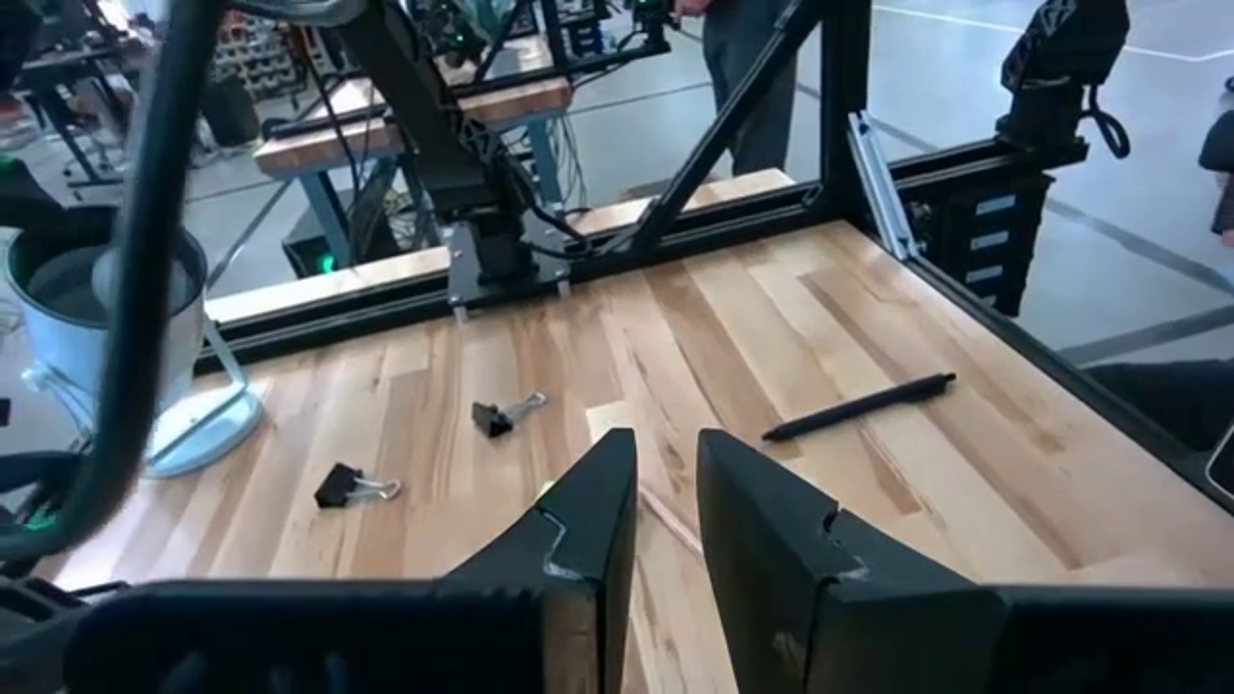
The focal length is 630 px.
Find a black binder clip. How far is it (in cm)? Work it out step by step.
Position in the image: (344, 484)
Edges: (321, 485), (400, 485)
Span in pixels = 400 - 321 = 79 px
Actual span: about 5.8 cm
Distance = focal length * actual span / span in pixels = 630 * 5.8 / 79 = 46.3 cm
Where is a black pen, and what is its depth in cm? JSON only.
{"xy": [928, 386], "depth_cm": 43.1}
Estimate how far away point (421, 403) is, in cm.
52.8
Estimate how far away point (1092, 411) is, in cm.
39.4
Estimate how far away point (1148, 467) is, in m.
0.354
